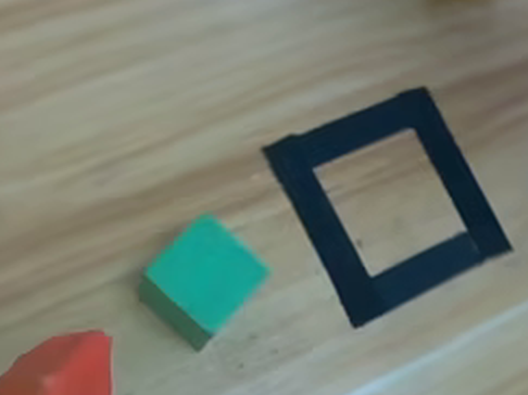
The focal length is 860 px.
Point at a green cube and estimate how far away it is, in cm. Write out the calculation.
Location: (205, 278)
Edges: (167, 249), (234, 311)
Apparent size = √((234 − 167)² + (311 − 249)²) = 91 px
Actual size ≈ 3.9 cm
Distance from the camera = focal length × actual size / apparent size = 860 × 3.9 / 91 = 36.9 cm
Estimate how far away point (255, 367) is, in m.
0.406
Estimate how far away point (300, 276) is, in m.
0.422
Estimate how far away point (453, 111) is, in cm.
46.7
